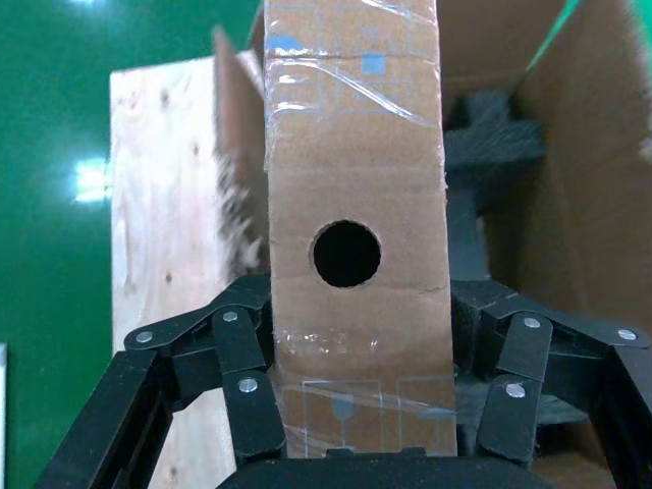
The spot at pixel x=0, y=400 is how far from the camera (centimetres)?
51.6 centimetres.
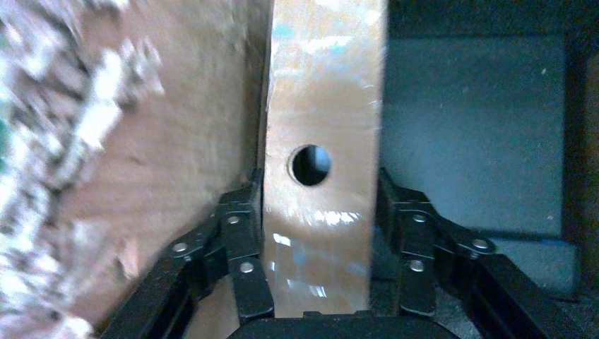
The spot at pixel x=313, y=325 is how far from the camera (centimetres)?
7.4 centimetres.
